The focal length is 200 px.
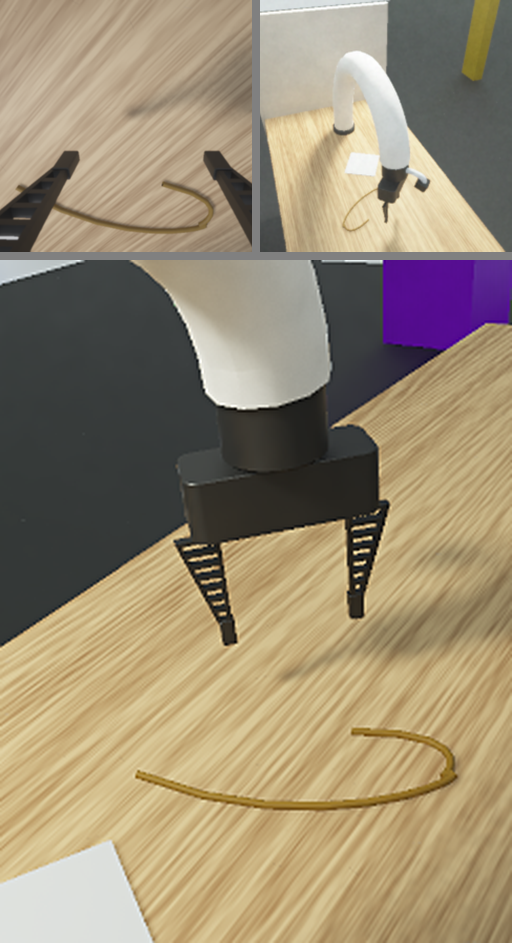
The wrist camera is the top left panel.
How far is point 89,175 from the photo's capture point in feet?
0.674

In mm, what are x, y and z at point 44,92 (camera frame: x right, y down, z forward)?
(-69, -29, 175)

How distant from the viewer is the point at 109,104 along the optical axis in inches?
6.96

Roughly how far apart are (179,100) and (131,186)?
0.329 ft

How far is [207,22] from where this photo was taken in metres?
0.150

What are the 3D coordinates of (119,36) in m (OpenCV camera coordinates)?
(-0.005, -0.069, 0.156)

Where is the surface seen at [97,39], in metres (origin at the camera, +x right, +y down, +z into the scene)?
(-0.022, -0.067, 0.158)

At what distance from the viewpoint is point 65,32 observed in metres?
0.157

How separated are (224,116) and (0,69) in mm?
194

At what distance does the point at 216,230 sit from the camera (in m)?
0.229

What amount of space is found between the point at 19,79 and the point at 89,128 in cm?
7.1

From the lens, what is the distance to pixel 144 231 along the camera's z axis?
22.5cm

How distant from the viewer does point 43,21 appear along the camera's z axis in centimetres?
15.4

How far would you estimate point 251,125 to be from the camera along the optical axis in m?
0.180

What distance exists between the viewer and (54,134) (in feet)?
0.621

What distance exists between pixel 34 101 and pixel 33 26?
6.0 cm
